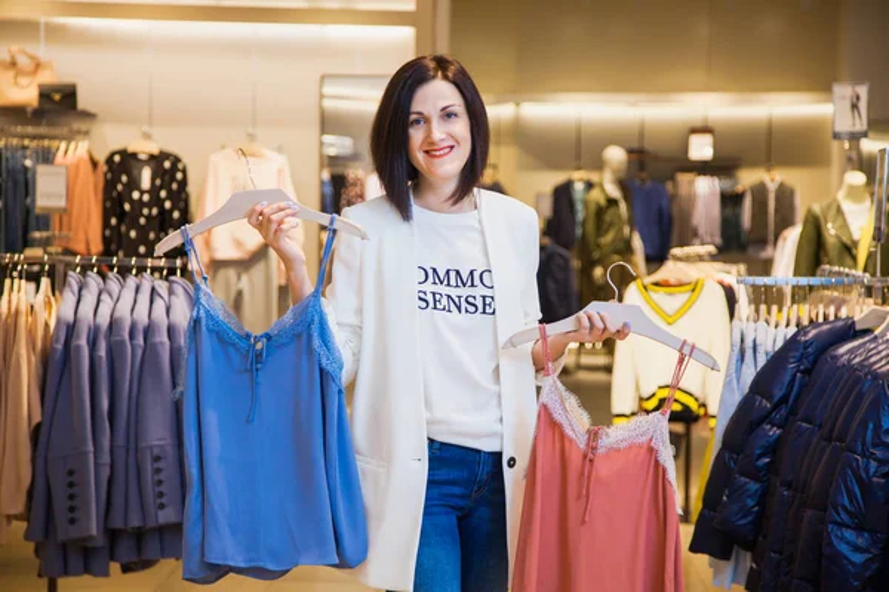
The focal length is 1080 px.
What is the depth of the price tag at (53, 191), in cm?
377.3
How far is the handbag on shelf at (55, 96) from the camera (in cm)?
591.0
